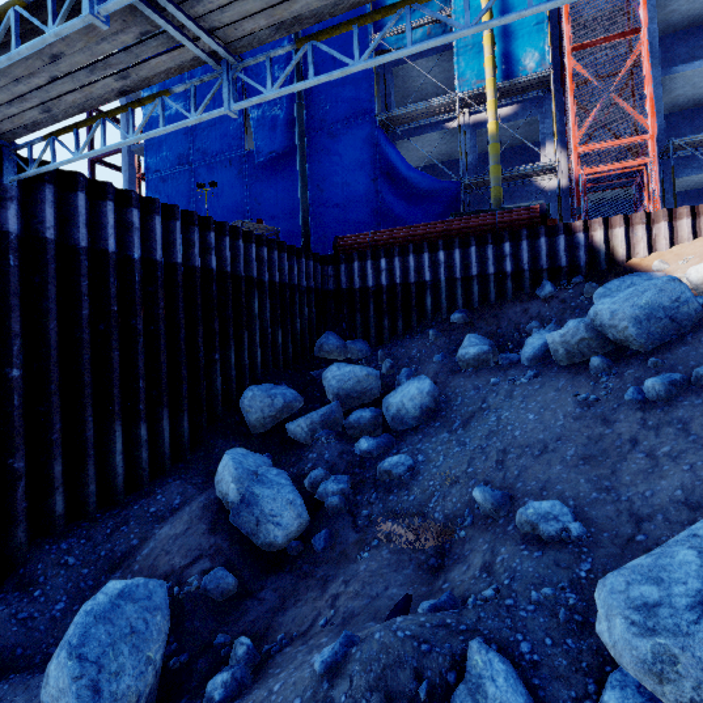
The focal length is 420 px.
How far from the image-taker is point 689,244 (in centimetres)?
1020

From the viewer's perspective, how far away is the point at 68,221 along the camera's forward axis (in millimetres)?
6999

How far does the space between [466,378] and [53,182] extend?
859 centimetres

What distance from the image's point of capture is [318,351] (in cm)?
1350

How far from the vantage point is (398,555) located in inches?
228

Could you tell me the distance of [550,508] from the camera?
456cm

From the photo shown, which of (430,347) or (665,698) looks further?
(430,347)

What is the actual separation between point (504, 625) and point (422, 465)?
12.6 feet

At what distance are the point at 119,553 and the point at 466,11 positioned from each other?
802 cm

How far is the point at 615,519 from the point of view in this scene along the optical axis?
169 inches

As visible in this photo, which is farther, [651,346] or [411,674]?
[651,346]

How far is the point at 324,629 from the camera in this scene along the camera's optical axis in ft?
16.3

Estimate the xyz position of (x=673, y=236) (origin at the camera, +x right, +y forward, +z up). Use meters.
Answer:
(8.56, 10.57, 3.07)

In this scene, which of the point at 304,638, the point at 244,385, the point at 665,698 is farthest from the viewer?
the point at 244,385

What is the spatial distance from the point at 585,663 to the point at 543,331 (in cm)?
771

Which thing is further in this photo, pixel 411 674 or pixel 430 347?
pixel 430 347

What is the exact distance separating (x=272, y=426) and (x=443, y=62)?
2168cm

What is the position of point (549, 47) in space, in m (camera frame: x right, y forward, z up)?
(8.41, 16.71, 12.92)

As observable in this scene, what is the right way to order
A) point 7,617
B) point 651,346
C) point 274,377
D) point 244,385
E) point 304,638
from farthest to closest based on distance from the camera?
point 274,377, point 244,385, point 651,346, point 7,617, point 304,638

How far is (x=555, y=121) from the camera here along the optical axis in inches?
662

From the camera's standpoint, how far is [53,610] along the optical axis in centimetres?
580

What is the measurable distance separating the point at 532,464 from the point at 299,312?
29.7ft

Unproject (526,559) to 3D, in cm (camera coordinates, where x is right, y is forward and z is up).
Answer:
(177, 424, -207)
